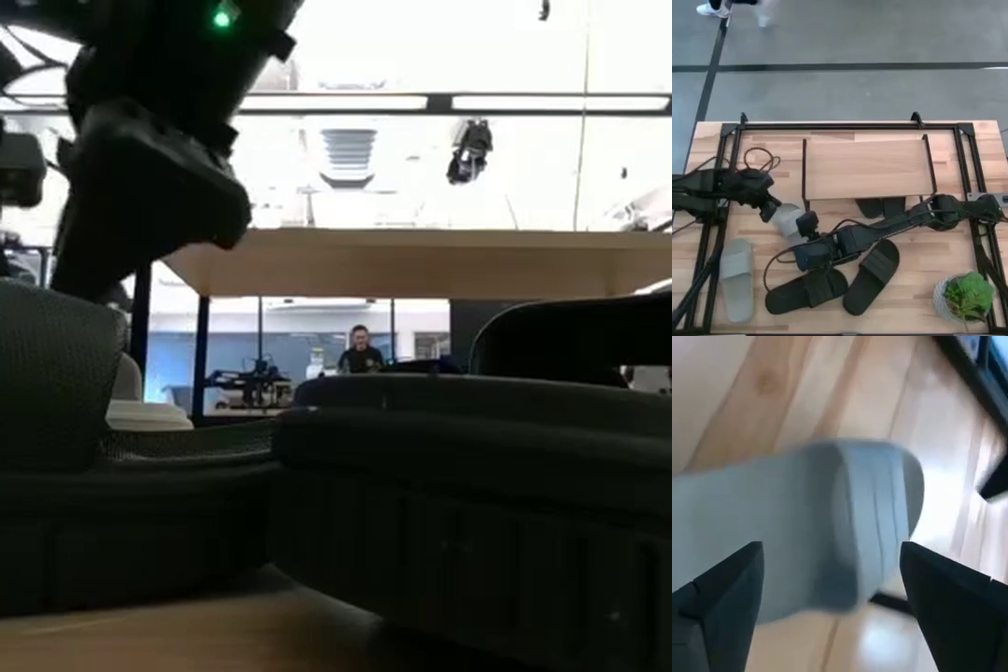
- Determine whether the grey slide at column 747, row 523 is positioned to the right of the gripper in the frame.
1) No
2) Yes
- 1
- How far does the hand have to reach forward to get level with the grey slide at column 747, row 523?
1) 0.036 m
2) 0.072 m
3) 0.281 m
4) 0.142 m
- 2
